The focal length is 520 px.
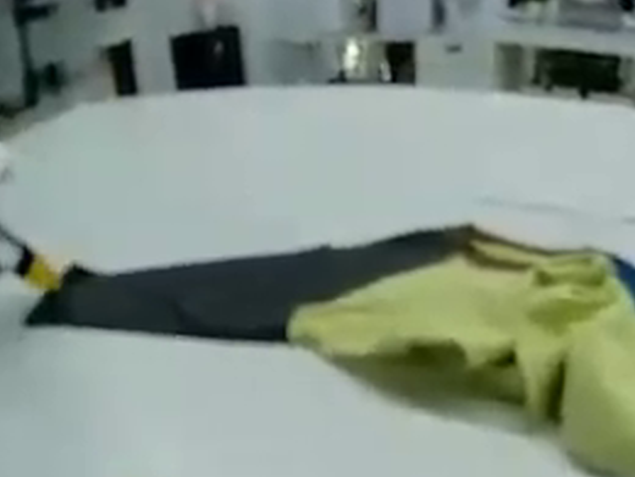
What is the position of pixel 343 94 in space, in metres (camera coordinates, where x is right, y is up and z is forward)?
(0.053, 0.349, 1.212)

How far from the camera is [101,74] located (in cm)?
522.6

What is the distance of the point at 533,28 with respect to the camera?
2.48 metres

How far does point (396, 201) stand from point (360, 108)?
505mm

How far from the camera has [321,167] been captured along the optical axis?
0.74 meters

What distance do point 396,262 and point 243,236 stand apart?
0.19 meters

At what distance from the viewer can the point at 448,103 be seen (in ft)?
3.34

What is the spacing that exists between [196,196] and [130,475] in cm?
46.2

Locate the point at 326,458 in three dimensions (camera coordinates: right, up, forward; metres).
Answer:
(0.001, -0.132, 0.291)

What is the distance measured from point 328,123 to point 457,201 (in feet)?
1.47

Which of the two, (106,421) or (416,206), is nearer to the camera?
(106,421)

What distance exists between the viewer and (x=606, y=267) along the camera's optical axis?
33.6cm

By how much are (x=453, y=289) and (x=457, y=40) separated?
2190 mm

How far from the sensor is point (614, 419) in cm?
23.8

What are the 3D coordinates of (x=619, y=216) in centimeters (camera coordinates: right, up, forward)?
(33.8, 2.8, 50.7)

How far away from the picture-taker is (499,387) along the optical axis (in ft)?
1.00

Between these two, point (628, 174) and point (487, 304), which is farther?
point (628, 174)

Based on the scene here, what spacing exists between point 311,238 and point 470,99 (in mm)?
677

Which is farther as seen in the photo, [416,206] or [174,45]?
[174,45]

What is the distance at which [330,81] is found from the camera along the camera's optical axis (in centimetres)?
306.6

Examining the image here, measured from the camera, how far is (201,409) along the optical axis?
0.34 meters

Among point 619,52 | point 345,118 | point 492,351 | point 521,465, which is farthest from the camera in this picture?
point 619,52

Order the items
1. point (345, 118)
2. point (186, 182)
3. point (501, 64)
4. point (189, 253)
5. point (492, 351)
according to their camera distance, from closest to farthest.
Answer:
1. point (492, 351)
2. point (189, 253)
3. point (186, 182)
4. point (345, 118)
5. point (501, 64)
